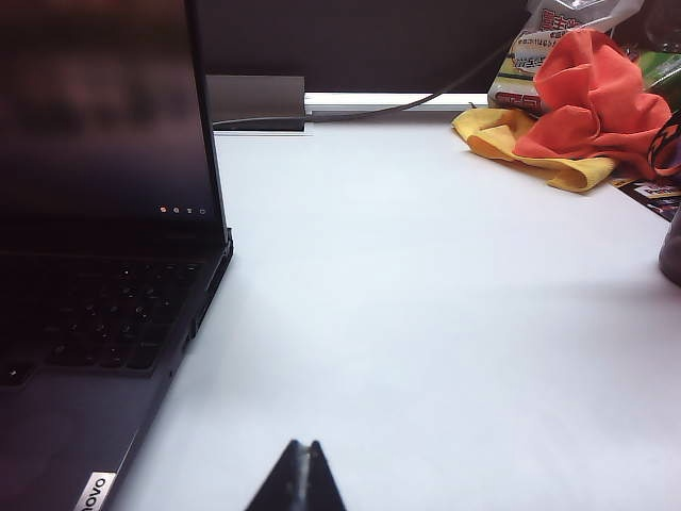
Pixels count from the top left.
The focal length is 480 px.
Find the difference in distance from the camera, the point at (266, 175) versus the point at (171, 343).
About 0.262 m.
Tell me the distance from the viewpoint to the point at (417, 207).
0.489 m.
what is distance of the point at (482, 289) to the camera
Around 0.372 m.
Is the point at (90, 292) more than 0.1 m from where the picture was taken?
yes
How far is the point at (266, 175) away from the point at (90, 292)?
It comes to 0.263 m.
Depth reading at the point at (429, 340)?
Roughly 0.323 m from the viewpoint.
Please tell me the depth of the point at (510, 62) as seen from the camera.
About 0.658 m from the camera.
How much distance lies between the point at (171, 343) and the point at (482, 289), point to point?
The distance is about 0.226 m.
